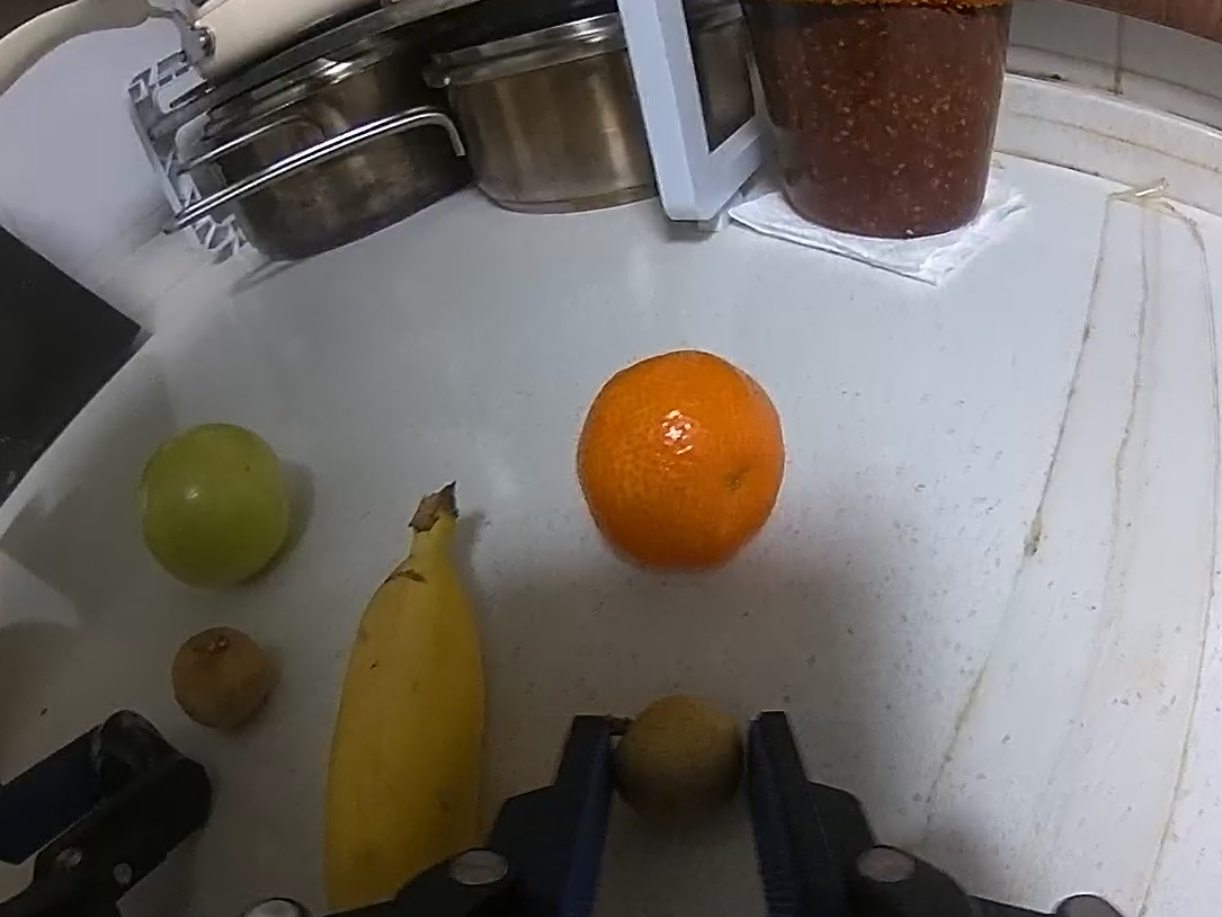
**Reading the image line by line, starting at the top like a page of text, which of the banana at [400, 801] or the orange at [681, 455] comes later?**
the banana

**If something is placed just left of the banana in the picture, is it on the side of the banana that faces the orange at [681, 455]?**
no

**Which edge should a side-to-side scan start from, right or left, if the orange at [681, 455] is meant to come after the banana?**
left

